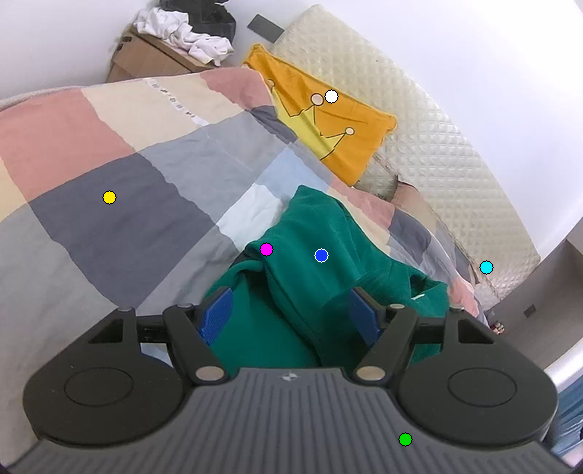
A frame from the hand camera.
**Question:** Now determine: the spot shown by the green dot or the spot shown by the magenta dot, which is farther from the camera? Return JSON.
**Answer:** {"value": "spot shown by the magenta dot"}

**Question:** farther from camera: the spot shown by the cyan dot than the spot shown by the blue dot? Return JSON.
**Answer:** {"value": true}

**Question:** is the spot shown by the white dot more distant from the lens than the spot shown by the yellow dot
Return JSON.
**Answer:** {"value": true}

